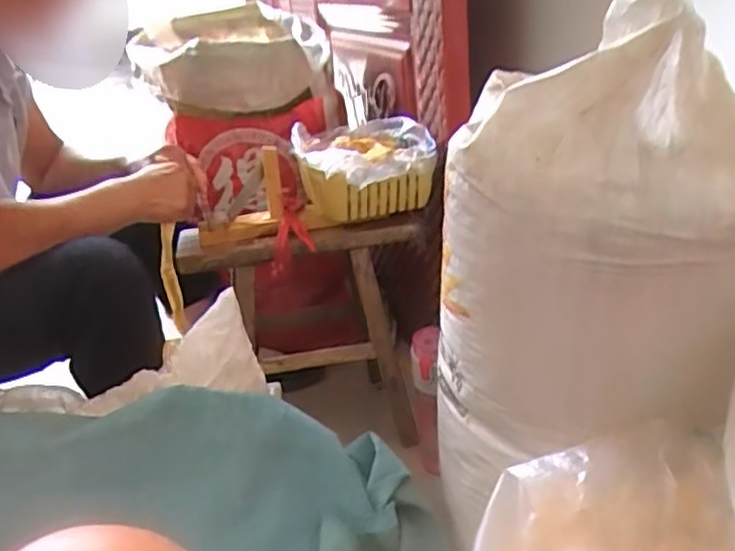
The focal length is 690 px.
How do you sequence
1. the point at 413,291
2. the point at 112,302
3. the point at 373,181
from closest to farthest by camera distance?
the point at 112,302 → the point at 373,181 → the point at 413,291

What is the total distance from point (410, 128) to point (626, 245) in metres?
0.59

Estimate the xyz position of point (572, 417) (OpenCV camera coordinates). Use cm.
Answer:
(18.2, 12.6, 60.7)

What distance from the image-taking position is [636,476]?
1.827ft

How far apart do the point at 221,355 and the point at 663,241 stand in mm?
479

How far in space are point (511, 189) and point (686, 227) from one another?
0.437 feet

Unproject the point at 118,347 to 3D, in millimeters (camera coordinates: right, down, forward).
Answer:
(-282, 82, 775)

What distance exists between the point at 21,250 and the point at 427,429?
663 mm

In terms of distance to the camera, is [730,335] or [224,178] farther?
[224,178]

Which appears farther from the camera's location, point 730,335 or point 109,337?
point 109,337

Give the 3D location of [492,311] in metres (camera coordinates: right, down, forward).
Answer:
(0.112, 0.033, 0.614)

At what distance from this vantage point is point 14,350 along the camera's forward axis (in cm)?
77.6

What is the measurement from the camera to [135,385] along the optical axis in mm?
717

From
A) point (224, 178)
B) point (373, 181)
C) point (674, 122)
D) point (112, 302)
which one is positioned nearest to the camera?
point (674, 122)

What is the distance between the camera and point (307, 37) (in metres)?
1.22

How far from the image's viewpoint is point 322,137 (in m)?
1.05

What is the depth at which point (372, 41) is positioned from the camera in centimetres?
111.4

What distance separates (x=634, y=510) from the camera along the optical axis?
0.55 metres

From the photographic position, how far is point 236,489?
25.09 inches

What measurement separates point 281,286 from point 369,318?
26.9 centimetres

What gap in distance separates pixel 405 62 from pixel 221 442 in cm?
70.5

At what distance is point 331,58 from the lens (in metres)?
1.29

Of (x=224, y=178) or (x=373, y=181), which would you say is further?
(x=224, y=178)
